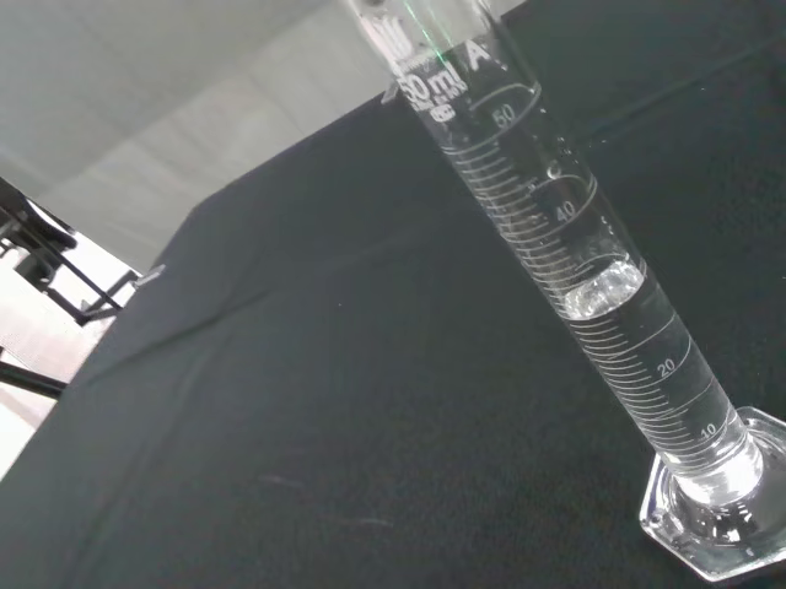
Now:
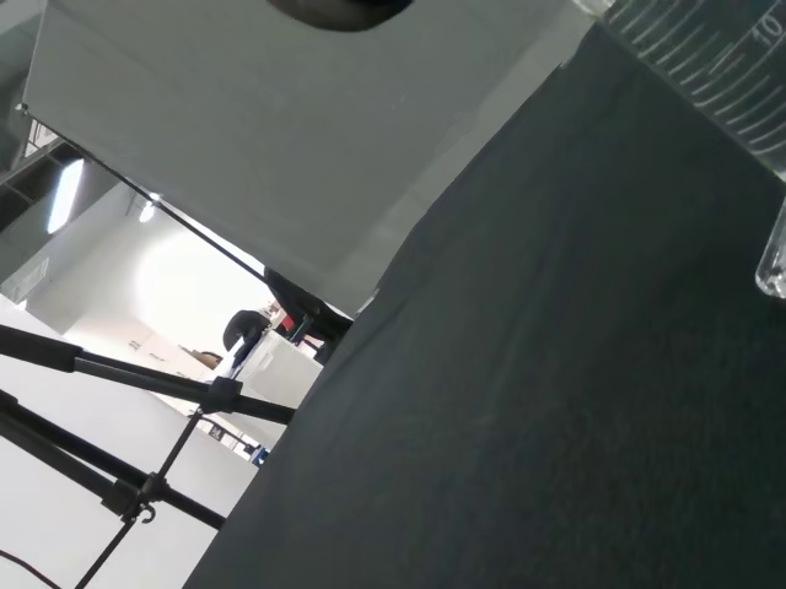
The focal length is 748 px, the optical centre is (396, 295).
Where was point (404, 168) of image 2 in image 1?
[166, 99]
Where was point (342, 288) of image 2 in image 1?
[67, 205]
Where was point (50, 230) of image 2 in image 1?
out of view
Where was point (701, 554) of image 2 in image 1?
out of view
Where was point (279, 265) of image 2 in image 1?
out of view
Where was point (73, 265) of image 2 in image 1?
out of view
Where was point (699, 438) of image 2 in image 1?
out of view
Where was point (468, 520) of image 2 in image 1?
out of view
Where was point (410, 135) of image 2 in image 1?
[180, 68]
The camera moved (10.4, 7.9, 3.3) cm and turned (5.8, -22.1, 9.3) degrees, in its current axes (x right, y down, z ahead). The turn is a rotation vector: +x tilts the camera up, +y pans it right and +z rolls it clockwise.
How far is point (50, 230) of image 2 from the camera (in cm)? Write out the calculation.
In image 1: out of view, so can't triangulate
Depth by eye ≈ 658.9 cm
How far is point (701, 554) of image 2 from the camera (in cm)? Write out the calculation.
In image 1: out of view, so can't triangulate
Depth by eye ≈ 13.1 cm
